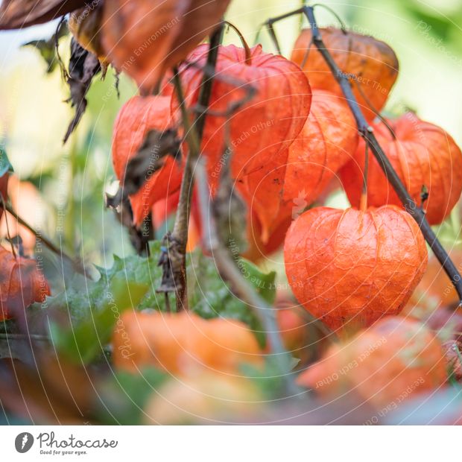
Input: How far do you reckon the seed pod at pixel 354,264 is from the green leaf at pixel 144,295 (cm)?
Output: roughly 6.9 cm
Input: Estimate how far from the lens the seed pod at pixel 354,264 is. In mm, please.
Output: I'd say 330 mm.
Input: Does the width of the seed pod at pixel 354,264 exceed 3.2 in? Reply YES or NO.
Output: NO.
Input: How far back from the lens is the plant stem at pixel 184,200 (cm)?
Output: Estimated at 33.2 cm.
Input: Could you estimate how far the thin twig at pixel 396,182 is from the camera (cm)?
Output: I'd estimate 33.8 cm.
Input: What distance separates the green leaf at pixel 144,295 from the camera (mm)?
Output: It's about 331 mm away.
